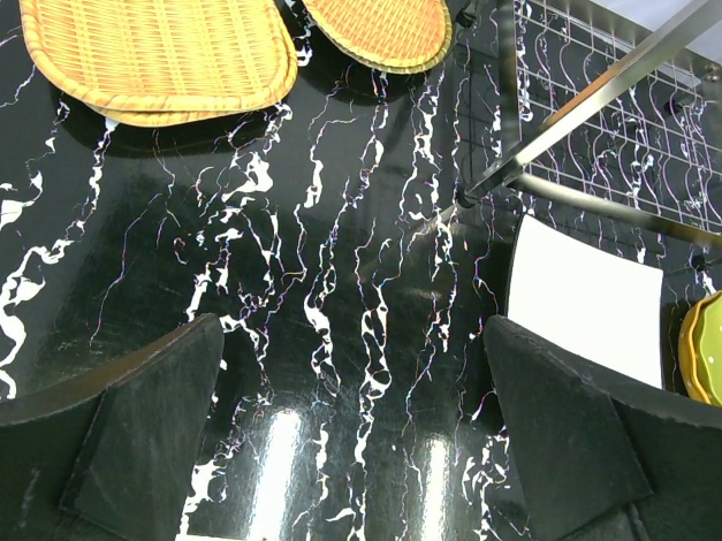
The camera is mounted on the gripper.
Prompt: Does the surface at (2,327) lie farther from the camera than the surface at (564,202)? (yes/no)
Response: No.

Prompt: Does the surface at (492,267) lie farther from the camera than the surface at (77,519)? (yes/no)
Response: Yes.

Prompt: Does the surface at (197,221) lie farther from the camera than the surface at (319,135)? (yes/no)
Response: No.

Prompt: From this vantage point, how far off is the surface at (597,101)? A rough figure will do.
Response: Approx. 33 cm.

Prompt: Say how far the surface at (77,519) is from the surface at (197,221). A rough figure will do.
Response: Approx. 33 cm.

